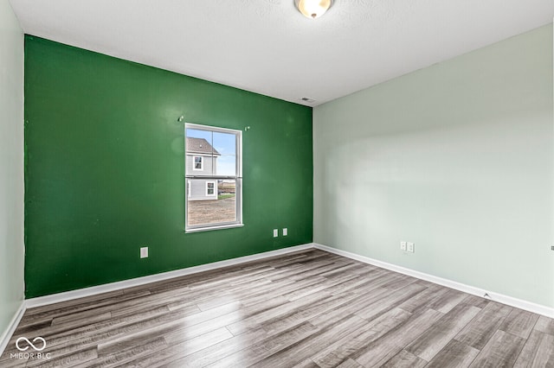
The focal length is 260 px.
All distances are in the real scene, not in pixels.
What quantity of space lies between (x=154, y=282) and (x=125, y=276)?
331mm

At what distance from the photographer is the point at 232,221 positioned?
13.0ft

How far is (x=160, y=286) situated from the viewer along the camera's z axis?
304cm

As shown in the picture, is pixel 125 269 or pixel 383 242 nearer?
pixel 125 269

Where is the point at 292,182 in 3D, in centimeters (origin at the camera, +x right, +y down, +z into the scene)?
(26, -2, 460)

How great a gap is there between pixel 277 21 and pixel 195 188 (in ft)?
7.37

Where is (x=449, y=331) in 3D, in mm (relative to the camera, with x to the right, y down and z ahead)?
(1398, 1195, 2133)

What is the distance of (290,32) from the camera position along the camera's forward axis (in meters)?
2.50

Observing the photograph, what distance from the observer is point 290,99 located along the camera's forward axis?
14.6 feet

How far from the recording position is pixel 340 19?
7.54 ft

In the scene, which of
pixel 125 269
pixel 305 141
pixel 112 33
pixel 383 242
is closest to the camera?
pixel 112 33

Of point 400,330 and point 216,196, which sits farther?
point 216,196

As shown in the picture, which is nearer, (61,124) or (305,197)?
(61,124)

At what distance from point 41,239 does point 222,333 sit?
2037mm

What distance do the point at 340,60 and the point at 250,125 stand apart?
1617mm

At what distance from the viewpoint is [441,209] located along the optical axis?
10.1 feet

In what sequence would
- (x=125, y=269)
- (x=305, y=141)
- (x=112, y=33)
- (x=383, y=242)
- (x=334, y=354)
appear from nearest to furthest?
(x=334, y=354) < (x=112, y=33) < (x=125, y=269) < (x=383, y=242) < (x=305, y=141)

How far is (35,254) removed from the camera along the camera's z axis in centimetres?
256

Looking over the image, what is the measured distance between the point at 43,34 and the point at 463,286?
5021 mm

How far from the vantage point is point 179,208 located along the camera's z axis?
3.40m

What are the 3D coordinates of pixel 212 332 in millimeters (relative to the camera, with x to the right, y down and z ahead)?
(-519, 1195, 2121)

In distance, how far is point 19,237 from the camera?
236 cm

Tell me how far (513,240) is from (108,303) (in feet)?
13.2
